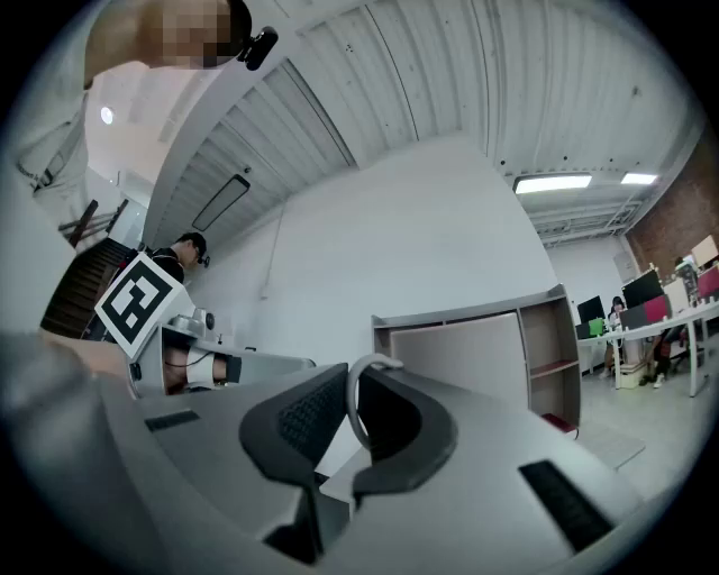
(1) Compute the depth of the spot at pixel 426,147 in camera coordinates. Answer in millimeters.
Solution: 1187 mm
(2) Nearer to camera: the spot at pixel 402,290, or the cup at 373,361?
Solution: the cup at 373,361
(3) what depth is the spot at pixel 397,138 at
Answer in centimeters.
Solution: 127 cm
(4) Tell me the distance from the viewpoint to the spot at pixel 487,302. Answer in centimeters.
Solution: 68 cm
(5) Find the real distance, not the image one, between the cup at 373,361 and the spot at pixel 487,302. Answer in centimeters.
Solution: 83 cm
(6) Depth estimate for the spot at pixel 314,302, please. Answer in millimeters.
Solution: 1102 mm
